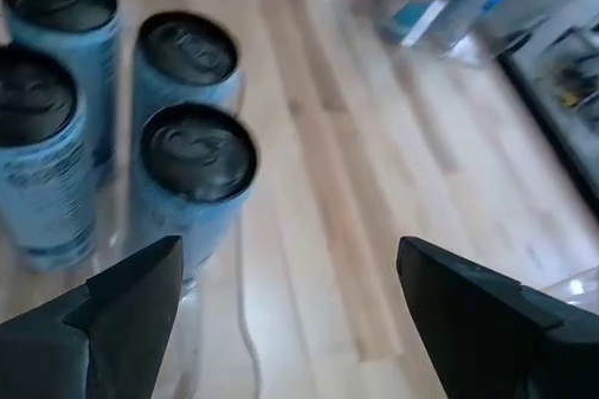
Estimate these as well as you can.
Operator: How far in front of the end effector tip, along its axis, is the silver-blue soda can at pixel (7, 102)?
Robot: 0.064 m.
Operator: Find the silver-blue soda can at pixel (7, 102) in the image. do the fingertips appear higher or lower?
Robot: Lower.
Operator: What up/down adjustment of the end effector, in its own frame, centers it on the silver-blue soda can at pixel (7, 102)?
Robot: 0.033 m up.
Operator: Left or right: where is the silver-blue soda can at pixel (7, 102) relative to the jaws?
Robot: Left.
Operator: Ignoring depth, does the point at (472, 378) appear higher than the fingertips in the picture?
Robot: No.
